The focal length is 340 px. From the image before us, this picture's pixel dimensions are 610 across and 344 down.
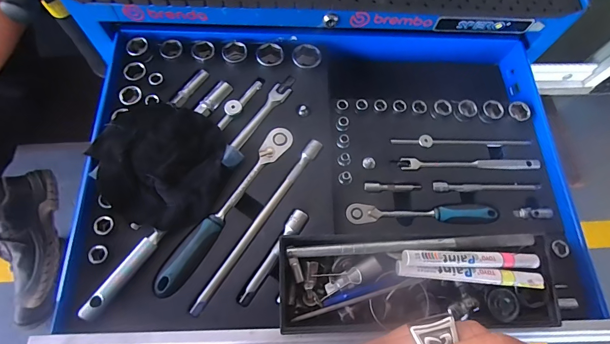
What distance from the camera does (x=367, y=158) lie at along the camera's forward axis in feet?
1.439

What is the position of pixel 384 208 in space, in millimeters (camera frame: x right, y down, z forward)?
(99, 45, 422)

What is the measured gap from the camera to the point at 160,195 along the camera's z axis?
0.399 m

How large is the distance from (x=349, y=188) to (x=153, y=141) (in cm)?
24.8

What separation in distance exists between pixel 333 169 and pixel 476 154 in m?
0.195

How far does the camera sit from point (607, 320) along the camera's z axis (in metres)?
0.360

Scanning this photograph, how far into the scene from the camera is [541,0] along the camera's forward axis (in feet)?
1.451

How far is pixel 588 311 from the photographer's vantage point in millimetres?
383

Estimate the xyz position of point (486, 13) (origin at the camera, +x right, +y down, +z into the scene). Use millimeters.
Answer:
(234, -205, 439)

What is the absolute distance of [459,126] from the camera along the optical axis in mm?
468

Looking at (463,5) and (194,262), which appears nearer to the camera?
(194,262)

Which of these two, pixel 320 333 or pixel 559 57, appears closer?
pixel 320 333

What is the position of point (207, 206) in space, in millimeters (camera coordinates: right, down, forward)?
(-117, 40, 404)

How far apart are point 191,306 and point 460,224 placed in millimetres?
327

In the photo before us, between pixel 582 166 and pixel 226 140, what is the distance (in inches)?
81.00

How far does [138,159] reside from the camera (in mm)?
402

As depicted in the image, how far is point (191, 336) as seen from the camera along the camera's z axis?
336 millimetres

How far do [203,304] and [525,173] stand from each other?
43.2 cm

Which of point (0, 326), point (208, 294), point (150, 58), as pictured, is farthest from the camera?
point (0, 326)

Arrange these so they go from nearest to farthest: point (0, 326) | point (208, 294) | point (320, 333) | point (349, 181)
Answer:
point (320, 333)
point (208, 294)
point (349, 181)
point (0, 326)

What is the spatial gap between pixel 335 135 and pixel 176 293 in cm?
26.8

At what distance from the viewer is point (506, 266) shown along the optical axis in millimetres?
337

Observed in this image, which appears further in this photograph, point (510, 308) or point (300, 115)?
point (300, 115)
